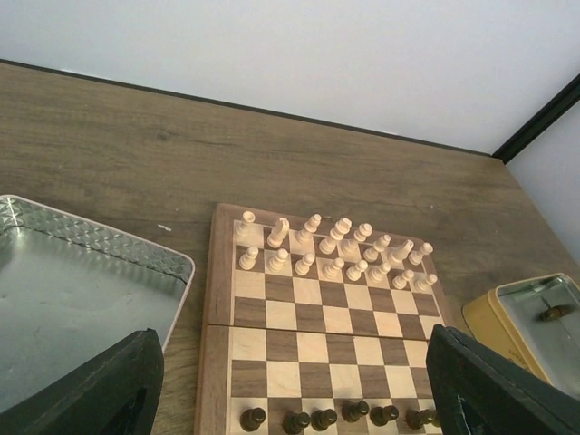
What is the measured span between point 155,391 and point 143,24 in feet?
1.67

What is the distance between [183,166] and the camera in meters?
0.44

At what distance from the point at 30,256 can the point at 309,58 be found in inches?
17.94

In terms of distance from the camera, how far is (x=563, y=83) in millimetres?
713

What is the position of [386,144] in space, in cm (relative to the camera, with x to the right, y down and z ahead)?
(17.2, -14.1, 65.8)

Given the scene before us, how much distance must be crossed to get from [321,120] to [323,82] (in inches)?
3.04

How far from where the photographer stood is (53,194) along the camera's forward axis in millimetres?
358

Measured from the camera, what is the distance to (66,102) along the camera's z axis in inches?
17.17

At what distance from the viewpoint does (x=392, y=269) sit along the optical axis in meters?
0.43

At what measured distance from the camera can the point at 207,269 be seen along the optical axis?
354 mm

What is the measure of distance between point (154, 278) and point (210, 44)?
0.35 m

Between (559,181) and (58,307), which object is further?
(559,181)

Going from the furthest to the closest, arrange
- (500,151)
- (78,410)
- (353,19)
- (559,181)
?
(500,151) > (559,181) > (353,19) > (78,410)

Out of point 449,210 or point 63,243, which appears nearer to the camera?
point 63,243

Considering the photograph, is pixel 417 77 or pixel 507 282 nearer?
pixel 507 282

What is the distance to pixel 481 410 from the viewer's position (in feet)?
0.23

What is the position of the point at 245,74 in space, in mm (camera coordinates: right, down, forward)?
(-76, -228, 553)

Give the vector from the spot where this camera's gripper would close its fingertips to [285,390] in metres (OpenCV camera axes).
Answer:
(-0.007, 0.110, 0.207)

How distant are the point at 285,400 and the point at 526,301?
43.0 centimetres

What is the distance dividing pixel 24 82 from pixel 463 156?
76.0 centimetres

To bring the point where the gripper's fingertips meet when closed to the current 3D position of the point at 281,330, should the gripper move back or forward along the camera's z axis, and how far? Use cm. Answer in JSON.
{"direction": "forward", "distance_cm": 23.9}

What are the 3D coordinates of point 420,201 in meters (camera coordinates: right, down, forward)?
(0.209, -0.031, 0.587)

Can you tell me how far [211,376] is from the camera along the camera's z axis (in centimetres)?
28.7

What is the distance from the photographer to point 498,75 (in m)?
0.66

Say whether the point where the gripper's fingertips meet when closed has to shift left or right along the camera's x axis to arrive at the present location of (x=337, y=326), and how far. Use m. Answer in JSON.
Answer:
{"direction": "right", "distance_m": 0.044}

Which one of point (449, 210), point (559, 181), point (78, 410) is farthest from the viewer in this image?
point (559, 181)

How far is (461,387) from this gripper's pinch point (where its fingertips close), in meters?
0.04
